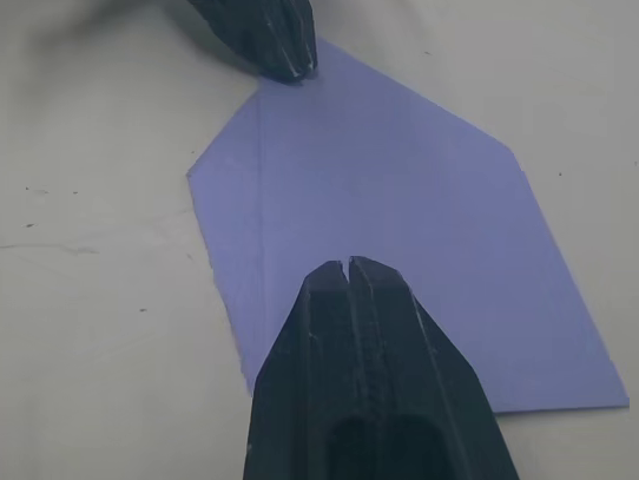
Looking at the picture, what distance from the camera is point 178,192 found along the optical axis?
0.374 feet

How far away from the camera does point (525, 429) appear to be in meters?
0.099

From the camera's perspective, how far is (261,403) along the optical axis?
0.064 metres

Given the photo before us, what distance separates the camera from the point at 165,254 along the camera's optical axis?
106mm

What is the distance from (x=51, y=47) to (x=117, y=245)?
0.247ft

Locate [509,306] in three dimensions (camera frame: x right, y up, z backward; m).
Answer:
(0.044, -0.015, -0.109)

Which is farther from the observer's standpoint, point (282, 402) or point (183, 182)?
point (183, 182)

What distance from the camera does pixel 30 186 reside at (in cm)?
11.2

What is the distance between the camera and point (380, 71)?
0.153 meters

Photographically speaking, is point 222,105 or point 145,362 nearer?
point 145,362

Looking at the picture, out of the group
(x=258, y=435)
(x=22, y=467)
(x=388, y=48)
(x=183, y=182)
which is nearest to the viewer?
(x=258, y=435)

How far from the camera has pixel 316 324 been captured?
0.069 meters

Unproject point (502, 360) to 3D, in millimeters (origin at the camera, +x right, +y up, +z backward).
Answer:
(40, -26, -102)

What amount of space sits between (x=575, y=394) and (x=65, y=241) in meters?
0.121

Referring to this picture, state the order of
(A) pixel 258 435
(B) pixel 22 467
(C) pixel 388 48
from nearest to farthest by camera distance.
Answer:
(A) pixel 258 435 < (B) pixel 22 467 < (C) pixel 388 48

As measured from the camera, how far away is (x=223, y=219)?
0.360 ft

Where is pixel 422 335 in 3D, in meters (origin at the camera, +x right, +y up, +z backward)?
(0.015, -0.014, -0.069)

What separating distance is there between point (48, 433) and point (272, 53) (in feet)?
0.362

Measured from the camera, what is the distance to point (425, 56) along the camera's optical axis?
0.163 meters

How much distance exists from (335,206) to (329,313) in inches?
1.87

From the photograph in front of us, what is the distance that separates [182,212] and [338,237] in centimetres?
3.8

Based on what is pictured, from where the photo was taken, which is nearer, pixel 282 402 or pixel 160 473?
pixel 282 402
